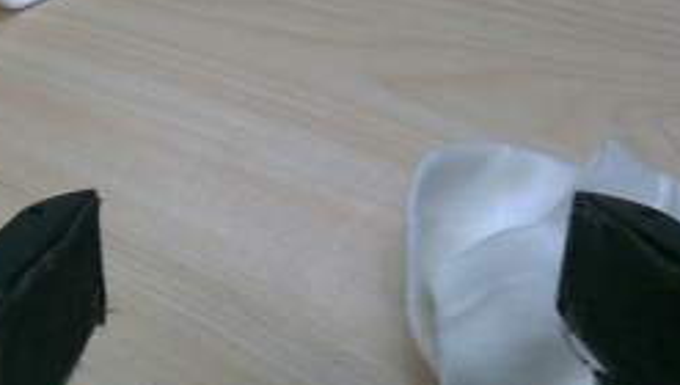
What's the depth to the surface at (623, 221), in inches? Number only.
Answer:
3.4
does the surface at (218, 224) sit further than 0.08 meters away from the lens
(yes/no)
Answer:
yes
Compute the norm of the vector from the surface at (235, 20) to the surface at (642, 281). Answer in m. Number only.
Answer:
0.193
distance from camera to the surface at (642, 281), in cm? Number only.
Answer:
8.1
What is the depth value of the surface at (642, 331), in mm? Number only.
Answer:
82
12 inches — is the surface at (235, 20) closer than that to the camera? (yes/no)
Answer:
yes
